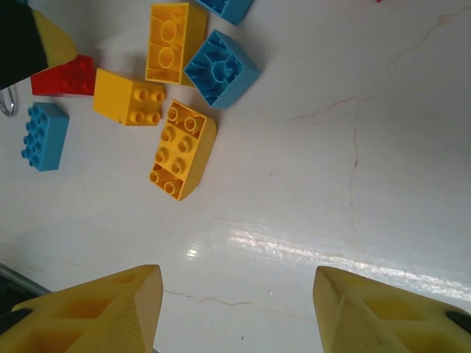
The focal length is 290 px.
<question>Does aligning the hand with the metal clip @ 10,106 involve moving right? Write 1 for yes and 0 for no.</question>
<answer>0</answer>
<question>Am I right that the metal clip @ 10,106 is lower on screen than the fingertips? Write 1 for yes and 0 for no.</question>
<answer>0</answer>
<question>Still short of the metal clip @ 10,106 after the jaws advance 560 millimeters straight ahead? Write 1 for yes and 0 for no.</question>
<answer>0</answer>
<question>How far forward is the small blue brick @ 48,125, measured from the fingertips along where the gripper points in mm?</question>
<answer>196 millimeters</answer>
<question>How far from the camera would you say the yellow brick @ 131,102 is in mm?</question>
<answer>198 millimeters</answer>
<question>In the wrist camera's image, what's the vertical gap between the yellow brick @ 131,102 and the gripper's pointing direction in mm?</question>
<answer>29 millimeters up</answer>
